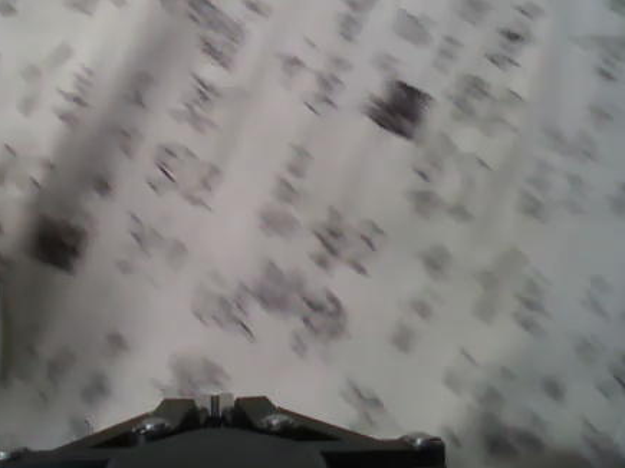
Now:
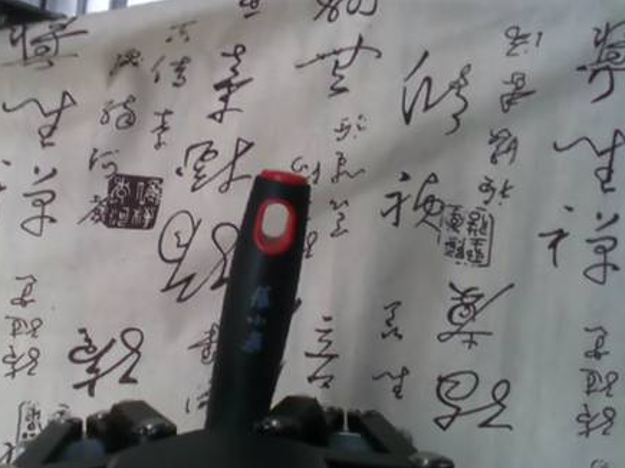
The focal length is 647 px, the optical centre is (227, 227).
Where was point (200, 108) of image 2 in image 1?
out of view
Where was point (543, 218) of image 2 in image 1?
[293, 48]
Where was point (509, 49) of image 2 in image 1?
out of view
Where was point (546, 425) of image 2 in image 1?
[237, 214]
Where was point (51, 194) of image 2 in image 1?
out of view
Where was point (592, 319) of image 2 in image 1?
[303, 142]
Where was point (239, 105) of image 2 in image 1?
out of view
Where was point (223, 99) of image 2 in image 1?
out of view
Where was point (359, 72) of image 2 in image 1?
out of view
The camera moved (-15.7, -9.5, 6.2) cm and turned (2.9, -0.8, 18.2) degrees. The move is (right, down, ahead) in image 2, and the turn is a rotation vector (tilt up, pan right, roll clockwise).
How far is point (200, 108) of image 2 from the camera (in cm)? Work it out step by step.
In image 1: out of view, so can't triangulate
Depth: about 35.6 cm
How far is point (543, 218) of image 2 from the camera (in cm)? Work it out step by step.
In image 1: (293, 48)
Lens distortion: small
With the camera's turn undone = (293, 48) rotated by (-2.9, 0.8, -18.2) degrees = (248, 69)
Parallax in x = 248 - 543 = -295 px
Pixels from centre = 248 - 227 = 21 px
Depth = (focal length * move right - pixels from centre * move ahead) / parallax = (647 * (-15.7) - 21 * 6.2) / (-295) = (-10157.9 - 130.2) / (-295) = -10288.1 / (-295) = 34.9 cm
